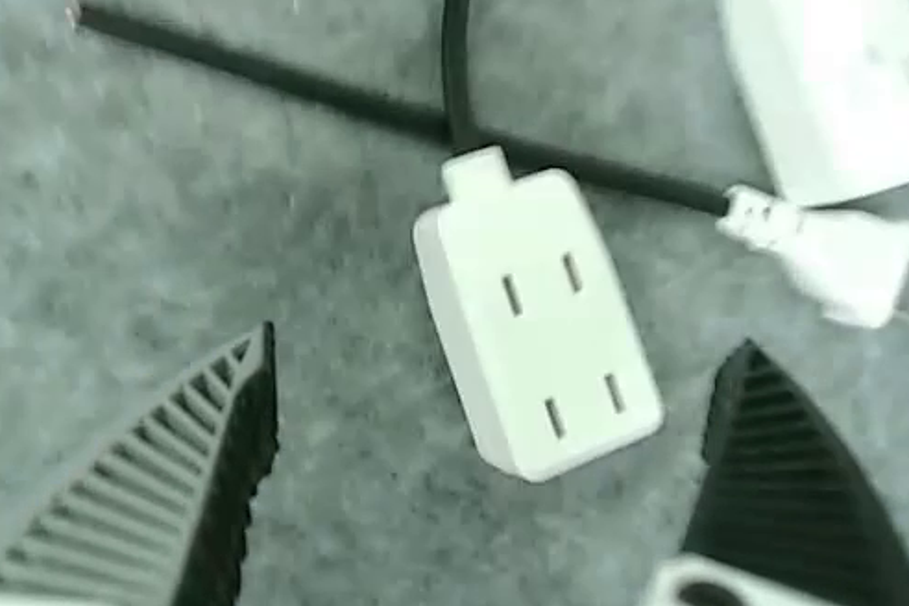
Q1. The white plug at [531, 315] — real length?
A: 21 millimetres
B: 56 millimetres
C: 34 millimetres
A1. B

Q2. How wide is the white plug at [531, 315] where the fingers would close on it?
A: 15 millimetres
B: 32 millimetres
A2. B

